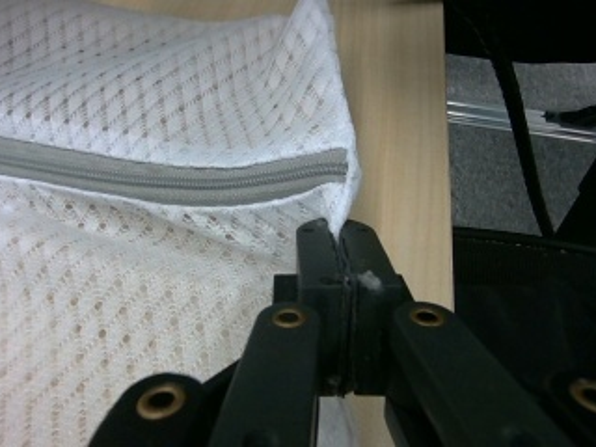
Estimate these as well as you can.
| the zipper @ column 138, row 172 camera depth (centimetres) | 16.3 |
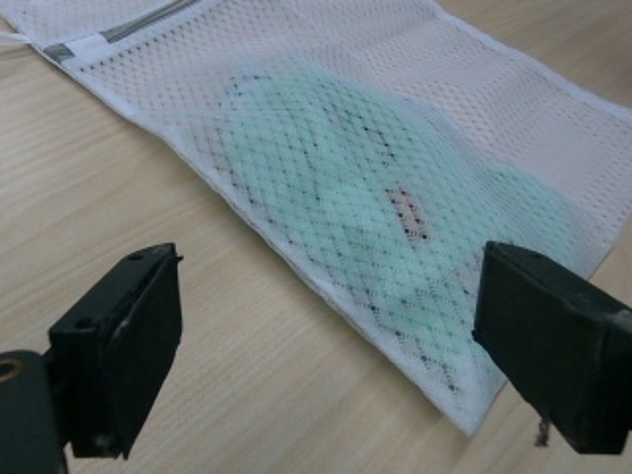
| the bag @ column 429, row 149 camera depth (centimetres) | 23.8 |
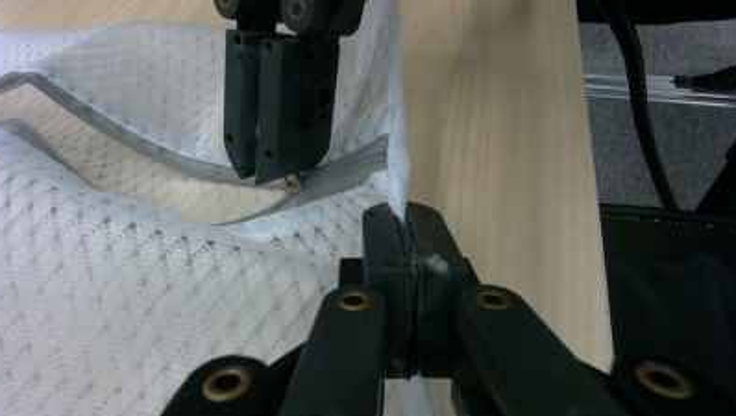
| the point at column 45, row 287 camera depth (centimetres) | 10.3 |
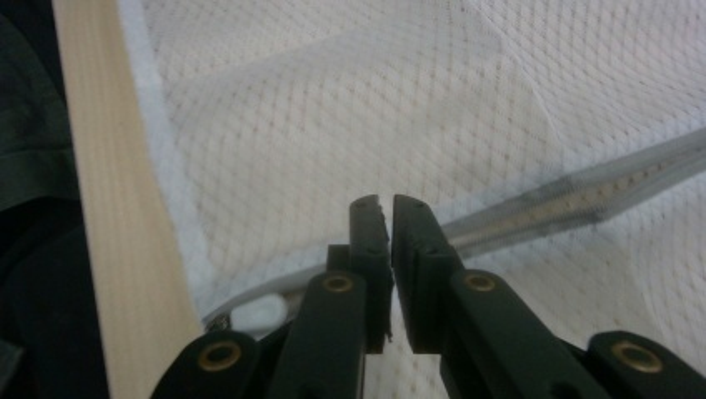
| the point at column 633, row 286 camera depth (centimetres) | 13.8 |
